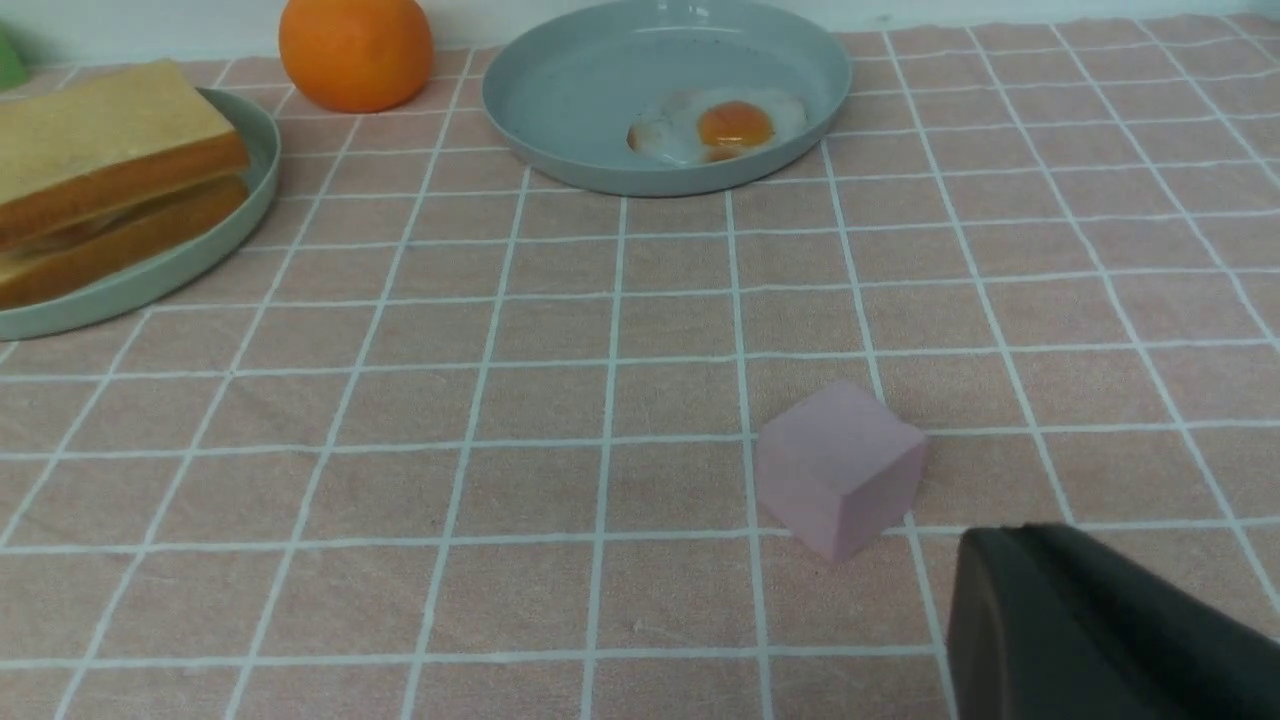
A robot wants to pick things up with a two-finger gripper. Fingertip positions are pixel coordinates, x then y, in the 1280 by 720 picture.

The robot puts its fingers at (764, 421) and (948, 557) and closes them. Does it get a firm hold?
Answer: Yes

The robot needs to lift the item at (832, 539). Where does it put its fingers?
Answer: [[755, 417], [930, 587]]

